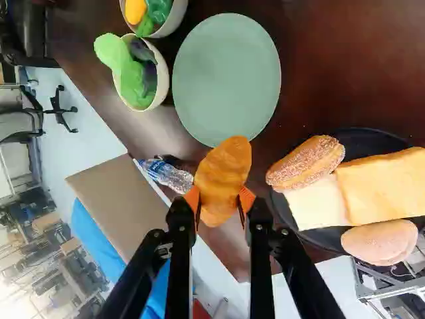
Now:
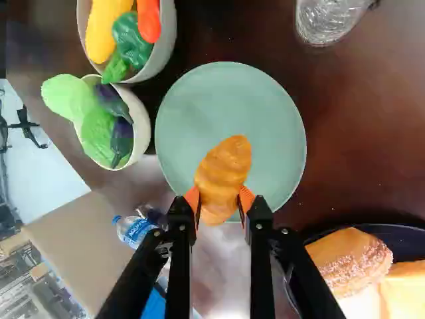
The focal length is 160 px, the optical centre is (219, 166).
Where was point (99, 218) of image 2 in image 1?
[126, 176]
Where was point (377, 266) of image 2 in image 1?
[328, 151]
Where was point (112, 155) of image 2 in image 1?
[143, 95]
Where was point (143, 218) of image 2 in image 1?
[161, 160]
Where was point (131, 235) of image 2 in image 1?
[153, 169]
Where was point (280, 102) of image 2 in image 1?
[263, 41]
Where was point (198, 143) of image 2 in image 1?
[204, 86]
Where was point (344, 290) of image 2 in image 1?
[304, 173]
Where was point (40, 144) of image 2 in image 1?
[71, 129]
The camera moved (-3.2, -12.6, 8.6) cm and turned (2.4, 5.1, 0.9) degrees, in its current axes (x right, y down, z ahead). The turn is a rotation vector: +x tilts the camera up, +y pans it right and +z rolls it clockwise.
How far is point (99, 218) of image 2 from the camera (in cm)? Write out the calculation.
Match in image 1: (126, 176)
Lens distortion: small
With the camera's turn undone = (126, 176) rotated by (-2.4, -5.1, -0.9) degrees = (106, 185)
Parallax in y = 185 - 218 = -33 px
Pixels from centre = 185 - 166 = 19 px
Depth = (focal length * move down - pixels from centre * move ahead) / parallax = (160 * (-12.6) - 19 * 8.6) / (-33) = (-2016 - 163.4) / (-33) = -2179.4 / (-33) = 66.0 cm
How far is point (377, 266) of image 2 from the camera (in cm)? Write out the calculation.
Match in image 1: (328, 151)
Lens distortion: small
With the camera's turn undone = (328, 151) rotated by (-2.4, -5.1, -0.9) degrees = (308, 157)
Parallax in y = 157 - 266 = -109 px
Pixels from centre = 157 - 166 = -9 px
Depth = (focal length * move down - pixels from centre * move ahead) / parallax = (160 * (-12.6) - (-9) * 8.6) / (-109) = (-2016 - (-77.4)) / (-109) = -1938.6 / (-109) = 17.8 cm
